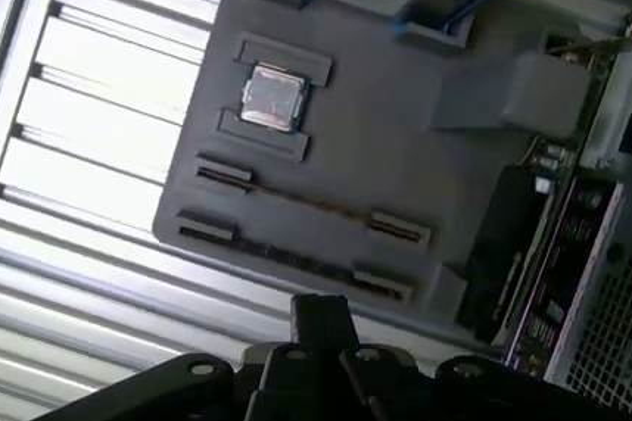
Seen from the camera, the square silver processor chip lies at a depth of 13.4in.
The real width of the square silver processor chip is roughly 1.4in.
